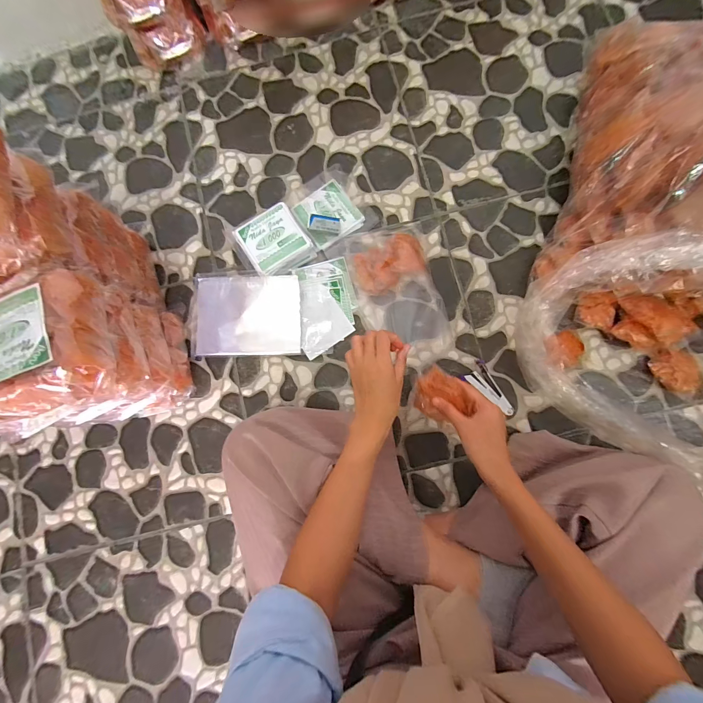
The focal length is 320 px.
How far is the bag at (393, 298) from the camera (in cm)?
51.8
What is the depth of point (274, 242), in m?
0.532
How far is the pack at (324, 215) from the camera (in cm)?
56.0
